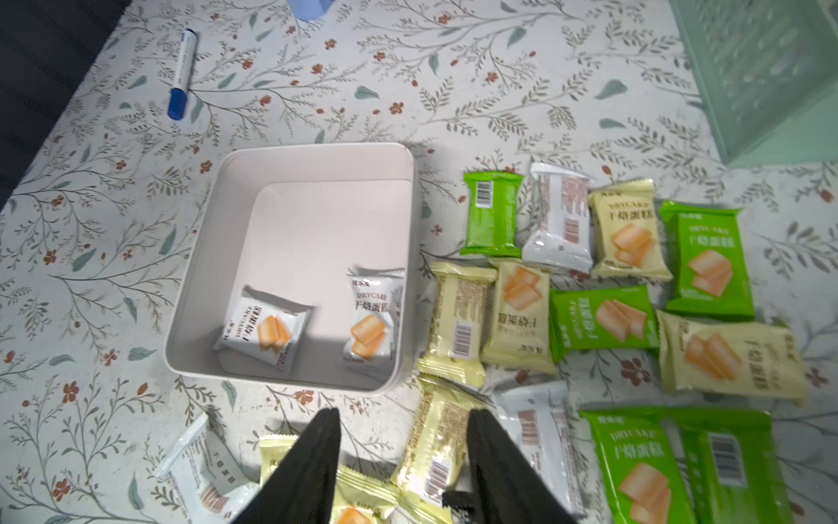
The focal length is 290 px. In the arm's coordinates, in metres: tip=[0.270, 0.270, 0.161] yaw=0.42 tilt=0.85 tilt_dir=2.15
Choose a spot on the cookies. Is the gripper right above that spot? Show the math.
Cookies: at (709, 261)
Spot straight below the gripper: (440, 399)
Offset right in the image ≈ 0.208 m
Offset up in the image ≈ 0.092 m
Image right, in the arm's axes = (cos(yaw), sin(yaw)) = (cos(0.42), sin(0.42)) = (0.913, 0.408)
Image up, in the arm's axes = (-sin(yaw), cos(yaw)) = (-0.408, 0.913)
Move = offset right × image right + offset up × image up = 0.208 × (0.913, 0.408) + 0.092 × (-0.408, 0.913) = (0.152, 0.169) m
Goal = tip + move = (0.270, 0.270) + (0.152, 0.169) = (0.422, 0.439) m
Length of the move = √(0.152² + 0.169²) = 0.227 m
Lined up (within 0.02 m)? 0.227 ≥ 0.02, so no
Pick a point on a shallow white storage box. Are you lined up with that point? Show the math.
Shallow white storage box: at (213, 254)
Spot straight below the gripper: (440, 399)
Offset right in the image ≈ -0.201 m
Offset up in the image ≈ 0.112 m
Image right, in the arm's axes = (cos(yaw), sin(yaw)) = (cos(0.42), sin(0.42)) = (0.913, 0.408)
Image up, in the arm's axes = (-sin(yaw), cos(yaw)) = (-0.408, 0.913)
Move = offset right × image right + offset up × image up = -0.201 × (0.913, 0.408) + 0.112 × (-0.408, 0.913) = (-0.229, 0.020) m
Goal = tip + move = (0.270, 0.270) + (-0.229, 0.020) = (0.041, 0.290) m
Length of the move = √((-0.229)² + 0.020²) = 0.230 m
Lined up (within 0.02 m)? 0.230 ≥ 0.02, so no
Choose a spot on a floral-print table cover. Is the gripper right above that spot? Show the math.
Floral-print table cover: at (317, 91)
Spot straight below the gripper: (440, 399)
Offset right in the image ≈ -0.140 m
Offset up in the image ≈ 0.326 m
Image right, in the arm's axes = (cos(yaw), sin(yaw)) = (cos(0.42), sin(0.42)) = (0.913, 0.408)
Image up, in the arm's axes = (-sin(yaw), cos(yaw)) = (-0.408, 0.913)
Move = offset right × image right + offset up × image up = -0.140 × (0.913, 0.408) + 0.326 × (-0.408, 0.913) = (-0.261, 0.241) m
Goal = tip + move = (0.270, 0.270) + (-0.261, 0.241) = (0.009, 0.511) m
Length of the move = √((-0.261)² + 0.241²) = 0.355 m
Lined up (within 0.02 m)? 0.355 ≥ 0.02, so no
